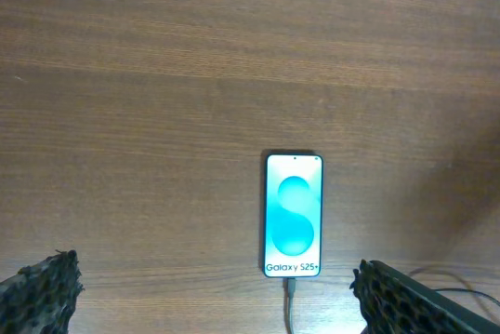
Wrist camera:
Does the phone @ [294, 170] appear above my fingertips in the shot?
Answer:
Yes.
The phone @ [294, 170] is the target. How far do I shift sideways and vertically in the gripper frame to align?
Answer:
9.0 cm to the right and 10.2 cm down.
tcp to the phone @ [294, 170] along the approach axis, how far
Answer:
27.7 cm.
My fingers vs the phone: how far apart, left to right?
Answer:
9.0 cm to the right.
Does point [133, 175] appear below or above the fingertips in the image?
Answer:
Above.
